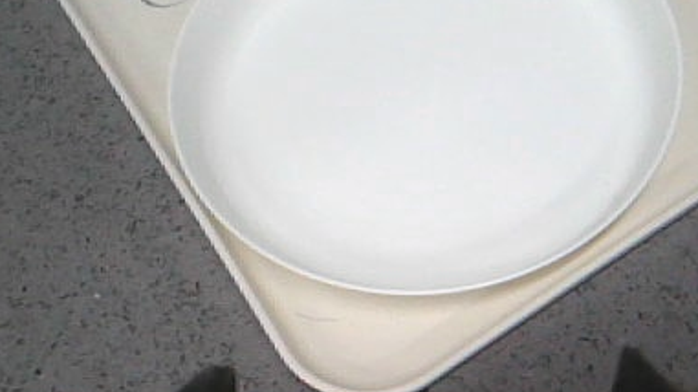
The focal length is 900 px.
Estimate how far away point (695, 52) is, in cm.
33.7
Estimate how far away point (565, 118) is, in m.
0.325
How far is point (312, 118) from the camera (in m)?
0.333
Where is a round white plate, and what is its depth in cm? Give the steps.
Pixel: (424, 88)
Opposite edges: (171, 85), (678, 85)
Span in the image = 678 − 171 = 507 px
Real span ≈ 18.0 cm
Depth = focal length × real span / span in the image = 900 × 18.0 / 507 = 32.0 cm
